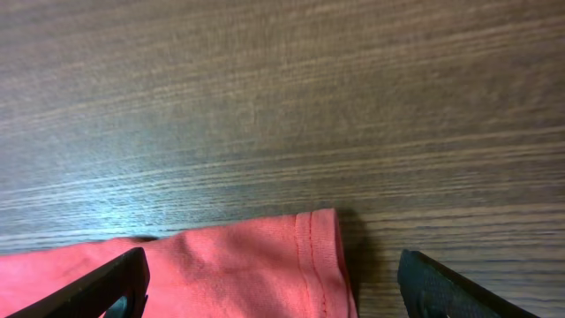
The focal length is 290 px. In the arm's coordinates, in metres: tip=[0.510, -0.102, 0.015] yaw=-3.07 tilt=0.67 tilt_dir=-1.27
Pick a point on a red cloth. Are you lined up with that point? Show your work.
Red cloth: at (258, 268)
Spot straight below the gripper: (289, 255)
Offset right in the picture ~ -0.013 m
Offset up in the picture ~ -0.005 m
Picture right, in the arm's axes = (cos(yaw), sin(yaw)) = (cos(-3.07), sin(-3.07)) = (-0.997, -0.072)
Picture up, in the arm's axes = (-sin(yaw), cos(yaw)) = (0.072, -0.997)
Move = offset right * picture right + offset up * picture up = -0.013 * (-0.997, -0.072) + (-0.005) * (0.072, -0.997) = (0.013, 0.006) m
Goal = tip + move = (0.510, -0.102) + (0.013, 0.006) = (0.523, -0.096) m
Distance to move = sqrt(0.013**2 + 0.006**2) = 0.014 m
Lined up (within 0.02 m)? 0.014 < 0.02, so yes
